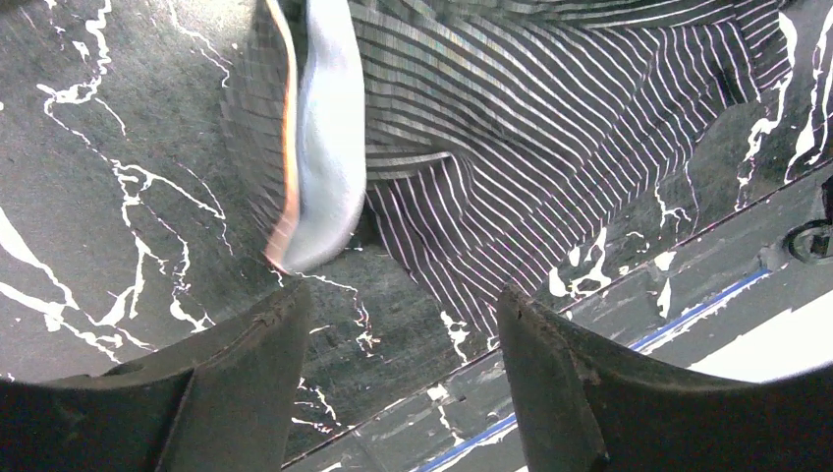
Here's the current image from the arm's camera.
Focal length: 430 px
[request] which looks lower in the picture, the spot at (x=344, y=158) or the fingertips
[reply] the fingertips
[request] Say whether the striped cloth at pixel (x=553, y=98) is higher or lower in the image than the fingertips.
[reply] higher
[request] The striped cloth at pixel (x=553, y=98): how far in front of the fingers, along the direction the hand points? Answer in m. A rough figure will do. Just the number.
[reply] 0.09
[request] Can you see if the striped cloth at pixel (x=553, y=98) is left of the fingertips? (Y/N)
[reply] N
